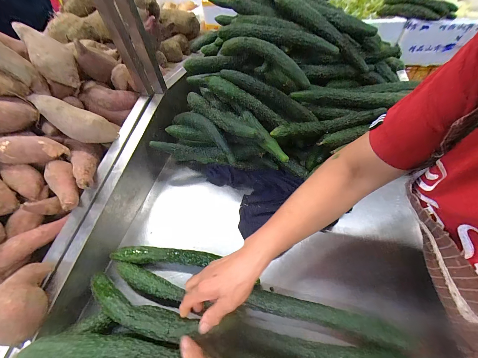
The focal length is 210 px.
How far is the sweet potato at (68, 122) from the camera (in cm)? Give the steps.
Edges: (27, 99), (118, 136)
Actual size ~ 21.2 cm
Size in the image = sqrt((118 - 27)**2 + (136 - 99)**2) = 98 px
Depth = focal length * actual size / size in the image = 210 * 21.2 / 98 = 45.4 cm
